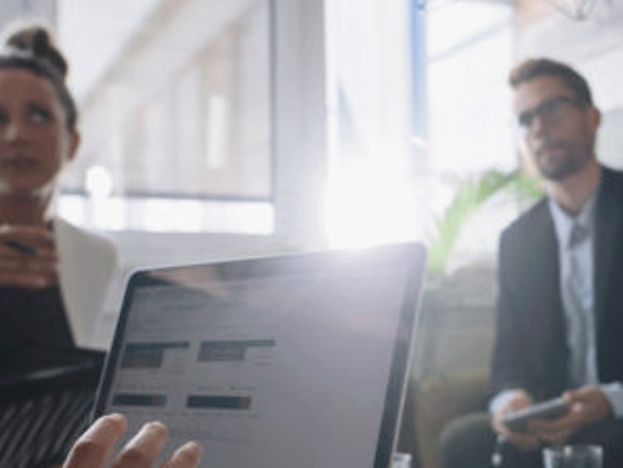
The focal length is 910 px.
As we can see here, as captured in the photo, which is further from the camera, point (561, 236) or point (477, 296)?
point (477, 296)

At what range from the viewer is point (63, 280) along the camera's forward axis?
2.21 m

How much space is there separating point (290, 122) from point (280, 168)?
16cm

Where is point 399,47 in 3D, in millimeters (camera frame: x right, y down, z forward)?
(407, -865, 4162)

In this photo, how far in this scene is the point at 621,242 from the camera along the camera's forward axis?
232cm

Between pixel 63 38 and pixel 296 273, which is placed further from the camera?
pixel 63 38

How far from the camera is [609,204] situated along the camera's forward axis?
238cm

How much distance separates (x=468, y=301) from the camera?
344 cm

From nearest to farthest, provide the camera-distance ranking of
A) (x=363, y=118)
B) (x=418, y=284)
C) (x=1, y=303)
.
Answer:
(x=418, y=284), (x=1, y=303), (x=363, y=118)

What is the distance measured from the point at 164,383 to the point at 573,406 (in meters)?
1.39

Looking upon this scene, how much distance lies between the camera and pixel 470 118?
399 centimetres

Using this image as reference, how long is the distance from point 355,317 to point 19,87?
152 centimetres

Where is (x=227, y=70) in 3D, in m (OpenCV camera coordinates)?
(-0.29, -0.56, 3.05)

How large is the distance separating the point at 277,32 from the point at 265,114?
28 centimetres

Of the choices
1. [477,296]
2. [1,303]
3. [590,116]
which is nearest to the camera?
[1,303]

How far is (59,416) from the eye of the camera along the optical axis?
69.5 inches

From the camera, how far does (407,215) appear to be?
11.5 ft

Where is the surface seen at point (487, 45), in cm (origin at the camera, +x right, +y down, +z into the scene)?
(77, -83, 393)

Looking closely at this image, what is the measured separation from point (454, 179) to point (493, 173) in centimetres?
25

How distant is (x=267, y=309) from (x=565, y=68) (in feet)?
5.83

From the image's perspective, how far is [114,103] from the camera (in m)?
2.84

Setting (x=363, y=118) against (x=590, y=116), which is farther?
(x=363, y=118)

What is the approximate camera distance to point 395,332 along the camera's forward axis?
833 millimetres
